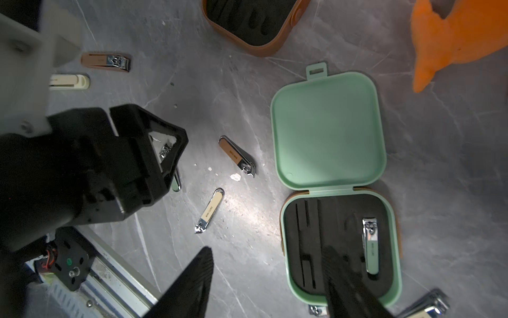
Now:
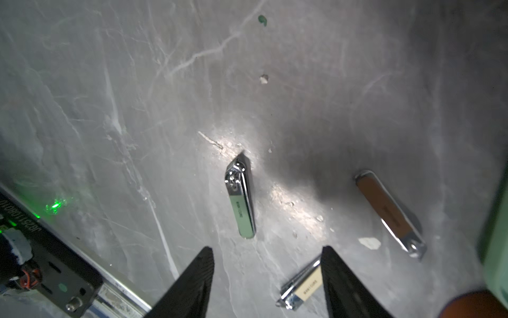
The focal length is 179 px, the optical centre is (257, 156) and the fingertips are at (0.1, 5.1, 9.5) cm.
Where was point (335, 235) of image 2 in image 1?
[219, 177]
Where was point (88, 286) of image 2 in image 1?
[85, 255]
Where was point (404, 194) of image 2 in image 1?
[241, 144]
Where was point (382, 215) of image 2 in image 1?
[230, 155]
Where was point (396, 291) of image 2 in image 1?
[257, 206]
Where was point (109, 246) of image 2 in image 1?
[102, 224]
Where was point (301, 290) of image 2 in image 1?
[204, 215]
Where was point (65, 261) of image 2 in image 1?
[74, 238]
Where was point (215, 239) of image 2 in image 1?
[161, 199]
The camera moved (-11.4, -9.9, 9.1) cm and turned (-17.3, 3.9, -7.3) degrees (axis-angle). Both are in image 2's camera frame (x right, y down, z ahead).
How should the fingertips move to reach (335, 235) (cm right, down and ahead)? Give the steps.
Same point in image 1: (219, 177)
Lens distortion: small
Without the rotation = (219, 177) rotated by (17.3, -3.9, 7.3) degrees = (206, 116)
Disparity in x = 206 − 335 = -129 px
Pixels from centre = 206 − 257 = -51 px
Depth = (focal length × move right − pixels from centre × move ahead) ÷ disparity = (179 × (-11.4) − (-51) × 9.1) ÷ (-129) = (-2040.6 − (-464.1)) ÷ (-129) = -1576.5 ÷ (-129) = 12.2 cm
Right of the camera ≈ 5.4 cm
Down from the camera ≈ 5.0 cm
Offset = (right, down, depth) − fingertips = (5.4, 5.0, 12.2) − (0.1, 5.1, 9.5) = (5.3, -0.1, 2.7) cm
Between the fingers? no
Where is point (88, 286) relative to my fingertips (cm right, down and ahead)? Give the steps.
Same point in image 1: (85, 255)
Lens distortion: small
Without the rotation = (85, 255) rotated by (17.3, -3.9, 7.3) degrees = (71, 176)
Disparity in y = 176 − 286 = -110 px
Pixels from centre = 176 − 156 = 20 px
Depth = (focal length × move down − pixels from centre × move ahead) ÷ disparity = (179 × (-9.9) − 20 × 9.1) ÷ (-110) = (-1772.1 − 182) ÷ (-110) = -1954.1 ÷ (-110) = 17.8 cm
Right of the camera ≈ -17.0 cm
Down from the camera ≈ 12.1 cm
Offset = (right, down, depth) − fingertips = (-17.0, 12.1, 17.8) − (0.1, 5.1, 9.5) = (-17.1, 7.0, 8.3) cm
Between the fingers? no
